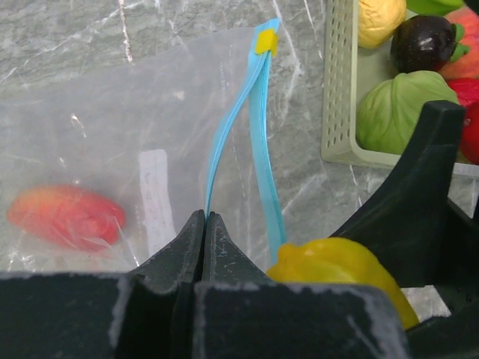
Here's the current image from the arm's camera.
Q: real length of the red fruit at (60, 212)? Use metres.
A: 0.107 m
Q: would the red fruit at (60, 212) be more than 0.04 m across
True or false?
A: true
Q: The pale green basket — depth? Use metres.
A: 0.307 m
